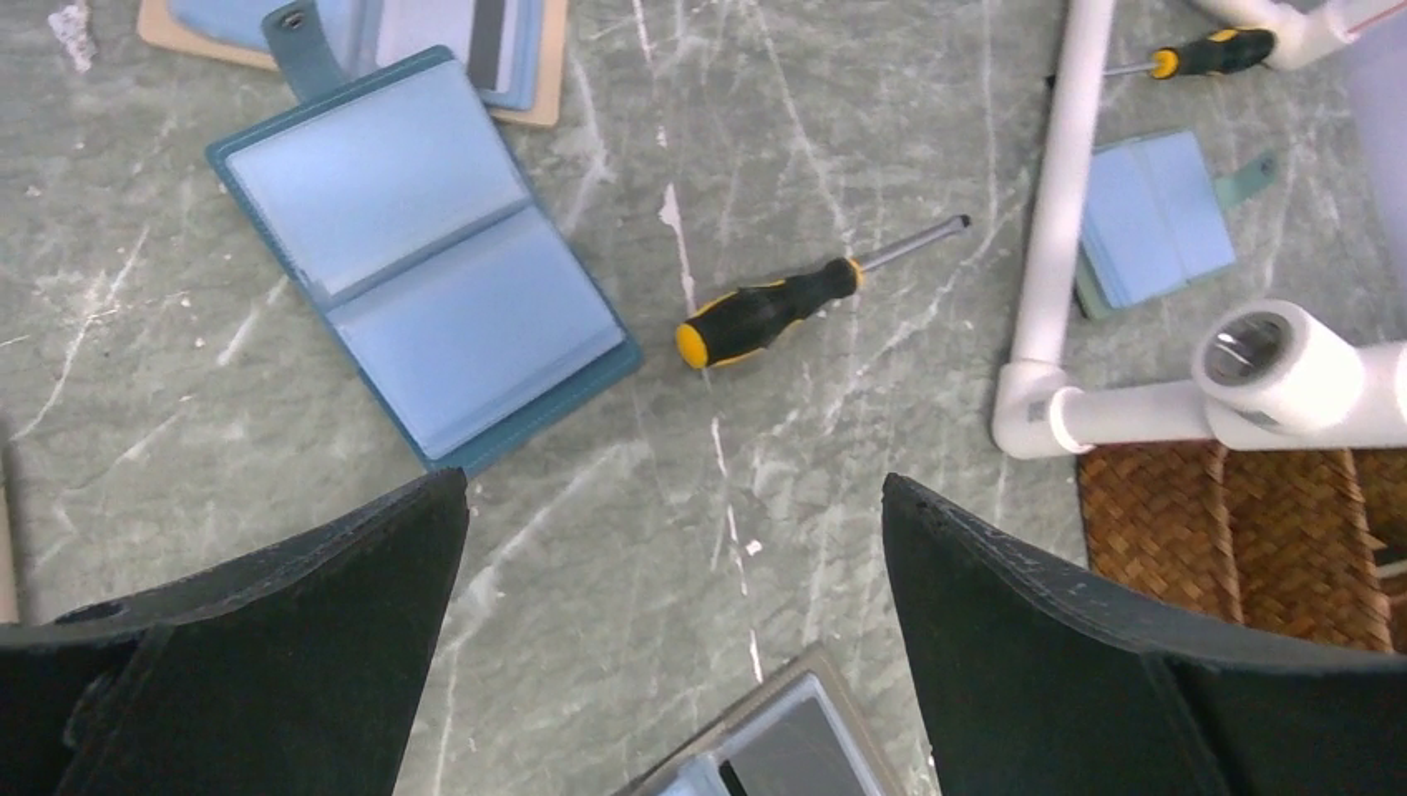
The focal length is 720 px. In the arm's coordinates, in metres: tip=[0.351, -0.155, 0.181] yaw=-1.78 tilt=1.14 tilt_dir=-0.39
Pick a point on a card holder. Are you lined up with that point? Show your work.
Card holder: at (379, 186)
Spot straight below the gripper: (542, 523)
Gap right in the picture ≈ -0.075 m
Gap up in the picture ≈ 0.128 m
Picture right, in the arm's axes = (cos(yaw), sin(yaw)) = (cos(-1.78), sin(-1.78)) = (-0.208, -0.978)
Picture up, in the arm's axes = (-sin(yaw), cos(yaw)) = (0.978, -0.208)
Move = gap right × picture right + gap up × picture up = -0.075 × (-0.208, -0.978) + 0.128 × (0.978, -0.208) = (0.141, 0.047) m
New position = tip + move = (0.351, -0.155) + (0.141, 0.047) = (0.492, -0.108) m
Length of the move = √(0.141² + 0.047²) = 0.149 m
Lined up (within 0.02 m)? 0.149 ≥ 0.02, so no
